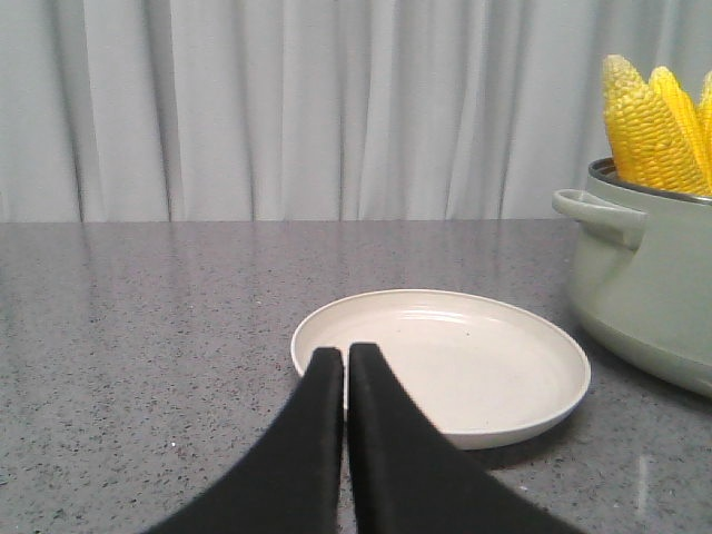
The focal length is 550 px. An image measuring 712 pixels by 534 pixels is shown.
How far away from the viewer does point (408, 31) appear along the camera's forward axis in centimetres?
74.6

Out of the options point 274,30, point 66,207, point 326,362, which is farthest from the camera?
point 66,207

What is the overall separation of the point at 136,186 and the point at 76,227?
9.8 centimetres

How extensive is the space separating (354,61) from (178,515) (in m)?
0.757

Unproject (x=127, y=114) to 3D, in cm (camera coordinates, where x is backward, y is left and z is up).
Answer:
(-75.0, 29.3, 17.4)

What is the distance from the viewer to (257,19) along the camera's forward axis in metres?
0.740

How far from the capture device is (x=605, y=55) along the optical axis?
2.548 ft

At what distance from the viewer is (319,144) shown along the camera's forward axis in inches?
30.82

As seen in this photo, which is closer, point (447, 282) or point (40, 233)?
point (447, 282)

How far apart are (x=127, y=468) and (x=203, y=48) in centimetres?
57.8

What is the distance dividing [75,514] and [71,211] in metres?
0.610

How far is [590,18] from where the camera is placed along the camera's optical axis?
745 millimetres

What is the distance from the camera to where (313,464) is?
0.241ft

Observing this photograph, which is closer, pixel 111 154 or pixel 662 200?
pixel 662 200

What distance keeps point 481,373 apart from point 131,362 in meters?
0.254

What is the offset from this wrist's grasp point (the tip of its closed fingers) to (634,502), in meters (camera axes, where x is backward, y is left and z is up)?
(-0.157, -0.146, -0.101)

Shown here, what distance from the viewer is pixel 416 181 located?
0.816m

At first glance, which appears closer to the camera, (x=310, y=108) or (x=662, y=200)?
(x=662, y=200)

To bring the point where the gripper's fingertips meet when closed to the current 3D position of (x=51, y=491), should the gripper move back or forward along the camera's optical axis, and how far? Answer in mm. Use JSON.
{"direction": "forward", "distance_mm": 163}

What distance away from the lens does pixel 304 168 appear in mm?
791

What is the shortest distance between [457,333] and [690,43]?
0.635 meters

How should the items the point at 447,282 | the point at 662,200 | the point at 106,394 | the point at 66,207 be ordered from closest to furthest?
1. the point at 662,200
2. the point at 106,394
3. the point at 447,282
4. the point at 66,207

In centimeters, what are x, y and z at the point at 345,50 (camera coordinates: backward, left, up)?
(-76.0, -0.3, 26.5)

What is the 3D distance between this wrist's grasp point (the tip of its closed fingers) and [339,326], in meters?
0.313

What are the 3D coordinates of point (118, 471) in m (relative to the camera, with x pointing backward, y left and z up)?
(-0.298, 0.121, -0.123)

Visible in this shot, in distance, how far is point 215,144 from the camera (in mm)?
771

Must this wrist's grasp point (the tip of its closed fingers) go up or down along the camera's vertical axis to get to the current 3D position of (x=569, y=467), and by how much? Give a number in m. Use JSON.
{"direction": "down", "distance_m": 0.093}
